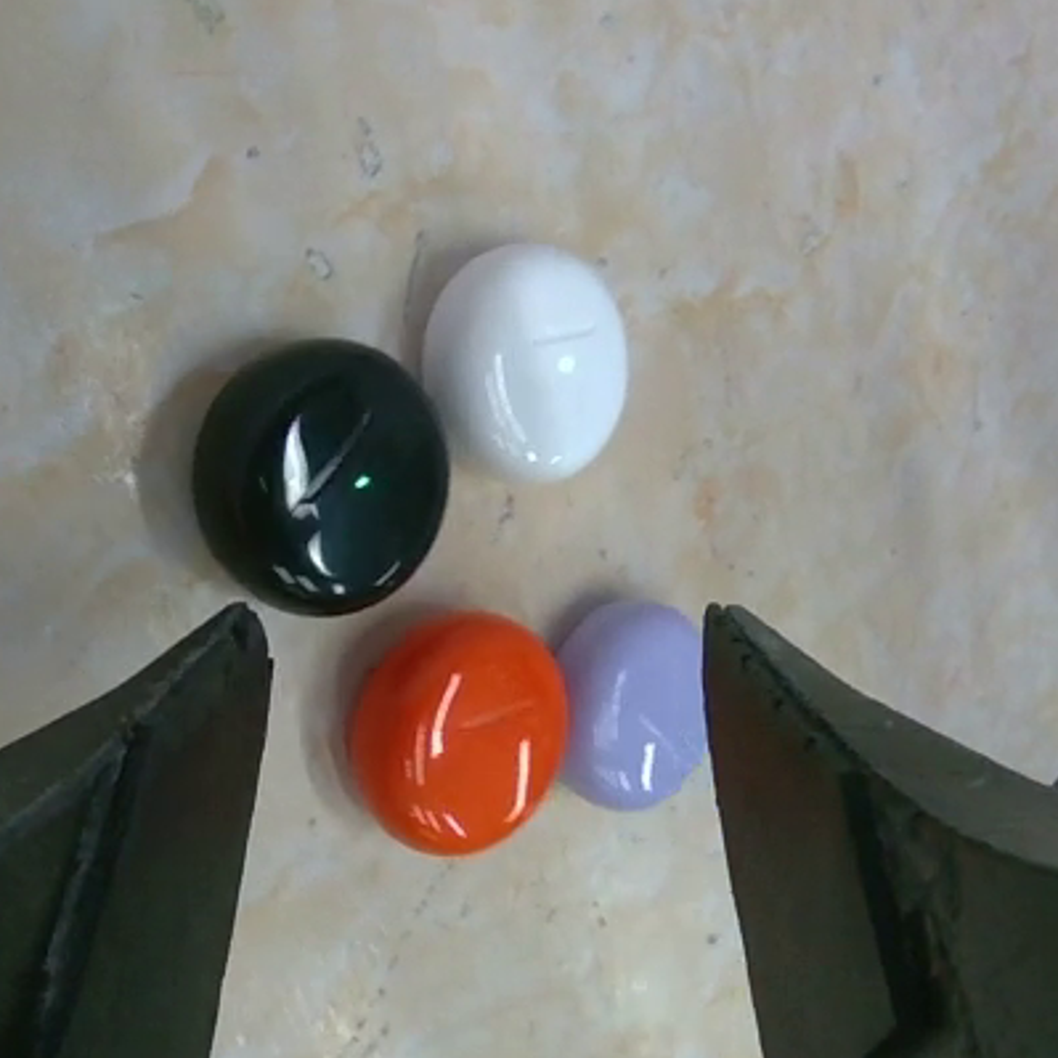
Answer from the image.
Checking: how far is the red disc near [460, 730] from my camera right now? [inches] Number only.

7.7

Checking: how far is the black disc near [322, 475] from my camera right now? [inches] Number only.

6.8

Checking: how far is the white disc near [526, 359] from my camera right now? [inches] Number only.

7.9

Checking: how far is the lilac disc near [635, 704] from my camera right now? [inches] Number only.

9.1

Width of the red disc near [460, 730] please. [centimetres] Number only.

4.7

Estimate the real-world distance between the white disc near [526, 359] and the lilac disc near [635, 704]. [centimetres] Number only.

8.2

